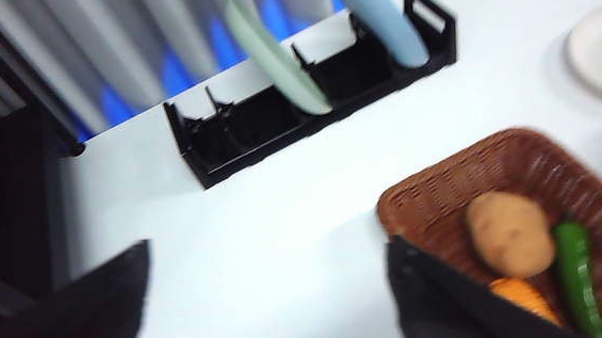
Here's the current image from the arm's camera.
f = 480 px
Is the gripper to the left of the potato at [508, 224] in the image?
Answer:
Yep
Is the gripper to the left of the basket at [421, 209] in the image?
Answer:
Yep
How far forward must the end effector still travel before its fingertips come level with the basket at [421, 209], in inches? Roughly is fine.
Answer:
About 14 inches along the axis.
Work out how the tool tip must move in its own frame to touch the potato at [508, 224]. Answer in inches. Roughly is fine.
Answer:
Move the gripper 9 inches to the right, 6 inches down and 11 inches forward.
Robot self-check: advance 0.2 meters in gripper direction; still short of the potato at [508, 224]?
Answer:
Yep
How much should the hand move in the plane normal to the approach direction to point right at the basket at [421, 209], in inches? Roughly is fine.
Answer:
The sideways and vertical offset from the gripper's axis to the basket at [421, 209] is 7 inches to the right and 7 inches down.
